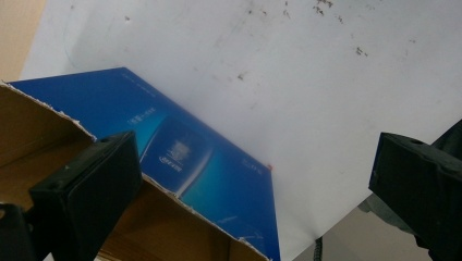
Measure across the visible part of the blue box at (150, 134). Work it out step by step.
Real size ≈ 24.3 cm
Endpoints: (65, 75), (276, 223)
Size in pixels = √((276 - 65)² + (223 - 75)²) = 258 px
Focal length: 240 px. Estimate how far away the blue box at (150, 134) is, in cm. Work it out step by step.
Distance from the camera = focal length · real size / size in pixels = 240 · 24.3 / 258 = 22.6 cm
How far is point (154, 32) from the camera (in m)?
0.291
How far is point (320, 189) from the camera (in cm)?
35.0
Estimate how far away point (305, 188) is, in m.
0.352
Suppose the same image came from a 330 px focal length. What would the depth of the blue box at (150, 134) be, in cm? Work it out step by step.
Distance from the camera = focal length · real size / size in pixels = 330 · 24.3 / 258 = 31.1 cm
